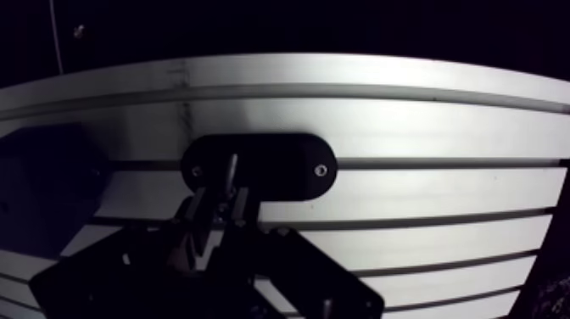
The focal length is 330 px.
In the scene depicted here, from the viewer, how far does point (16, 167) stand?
150 mm

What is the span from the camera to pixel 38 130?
197mm

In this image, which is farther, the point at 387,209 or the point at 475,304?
the point at 475,304

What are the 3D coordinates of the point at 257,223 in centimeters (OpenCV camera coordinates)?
(-1.1, 2.4, 14.3)

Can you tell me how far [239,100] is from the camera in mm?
205

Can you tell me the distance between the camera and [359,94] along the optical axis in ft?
0.678

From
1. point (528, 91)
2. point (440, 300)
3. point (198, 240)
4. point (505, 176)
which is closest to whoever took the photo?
point (198, 240)

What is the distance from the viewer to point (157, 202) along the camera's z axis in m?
0.235

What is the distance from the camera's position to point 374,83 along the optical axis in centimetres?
19.8

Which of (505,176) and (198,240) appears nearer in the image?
(198,240)

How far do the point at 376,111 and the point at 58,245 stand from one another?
23.3 centimetres

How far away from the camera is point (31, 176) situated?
6.14 inches

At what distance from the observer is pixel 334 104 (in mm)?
205

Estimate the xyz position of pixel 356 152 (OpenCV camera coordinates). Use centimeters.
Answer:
(5.1, -1.1, 21.6)

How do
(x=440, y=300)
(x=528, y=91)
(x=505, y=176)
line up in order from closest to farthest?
(x=528, y=91) → (x=505, y=176) → (x=440, y=300)

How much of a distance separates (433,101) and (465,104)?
0.025 meters

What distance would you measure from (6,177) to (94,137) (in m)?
0.078

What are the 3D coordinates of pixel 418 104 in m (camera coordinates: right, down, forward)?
(0.092, -0.043, 0.202)

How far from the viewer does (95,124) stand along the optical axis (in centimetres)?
21.1

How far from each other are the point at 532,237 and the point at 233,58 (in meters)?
0.313

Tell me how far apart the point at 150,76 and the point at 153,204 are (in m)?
0.097

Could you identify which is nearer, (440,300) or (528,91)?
(528,91)

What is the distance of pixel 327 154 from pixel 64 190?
183 millimetres
